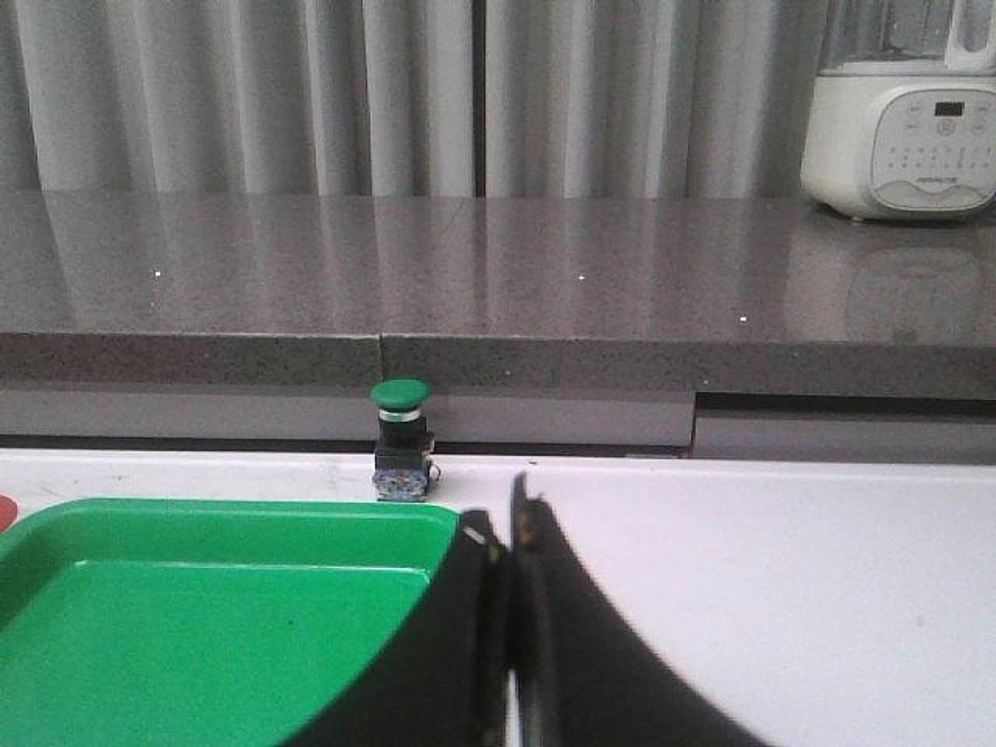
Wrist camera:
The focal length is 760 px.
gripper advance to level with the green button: 356 mm
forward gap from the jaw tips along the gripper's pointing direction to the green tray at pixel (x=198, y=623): 222 mm
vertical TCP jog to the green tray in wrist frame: Down by 195 mm
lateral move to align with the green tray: Left by 155 mm
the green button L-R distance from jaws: Left by 69 mm
